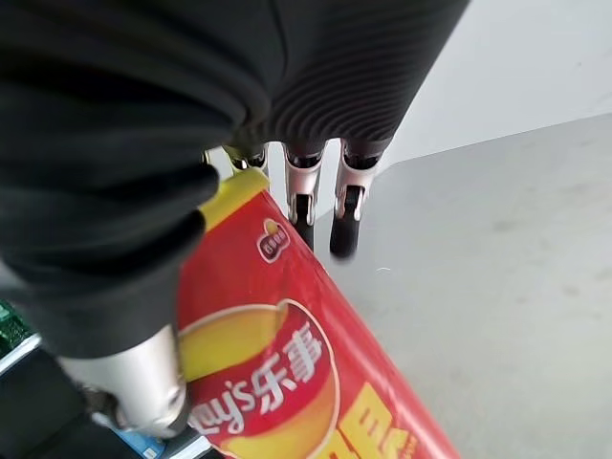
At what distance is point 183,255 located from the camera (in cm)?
6.2

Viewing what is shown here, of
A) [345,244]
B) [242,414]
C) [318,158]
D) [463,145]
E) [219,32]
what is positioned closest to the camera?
[219,32]

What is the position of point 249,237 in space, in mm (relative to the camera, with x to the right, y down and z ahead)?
(-13, -2, 91)

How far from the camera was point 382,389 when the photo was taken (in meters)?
0.101

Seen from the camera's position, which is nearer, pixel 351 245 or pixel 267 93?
pixel 267 93

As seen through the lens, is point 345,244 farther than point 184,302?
Yes

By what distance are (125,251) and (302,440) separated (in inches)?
2.90

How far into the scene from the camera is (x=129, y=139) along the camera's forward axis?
4.6 cm

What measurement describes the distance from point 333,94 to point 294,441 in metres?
0.093

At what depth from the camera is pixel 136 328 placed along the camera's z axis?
0.203ft

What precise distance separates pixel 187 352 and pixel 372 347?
5.8cm

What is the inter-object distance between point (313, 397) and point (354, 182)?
84 millimetres

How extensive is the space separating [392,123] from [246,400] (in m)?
0.087

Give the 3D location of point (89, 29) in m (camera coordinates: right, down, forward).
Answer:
(-0.026, -0.028, 0.039)

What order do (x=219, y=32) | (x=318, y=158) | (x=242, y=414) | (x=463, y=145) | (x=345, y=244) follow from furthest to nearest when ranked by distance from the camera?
(x=463, y=145)
(x=345, y=244)
(x=318, y=158)
(x=242, y=414)
(x=219, y=32)

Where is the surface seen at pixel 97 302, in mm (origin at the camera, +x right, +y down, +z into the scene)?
(-34, 10, 53)

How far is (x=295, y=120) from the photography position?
76 millimetres

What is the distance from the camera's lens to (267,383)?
0.281ft

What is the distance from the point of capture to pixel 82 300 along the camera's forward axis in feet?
0.170

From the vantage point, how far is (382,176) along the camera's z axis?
37.93 inches

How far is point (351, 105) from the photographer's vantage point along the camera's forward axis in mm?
71

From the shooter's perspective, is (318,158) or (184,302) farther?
(318,158)

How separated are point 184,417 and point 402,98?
10.0 cm
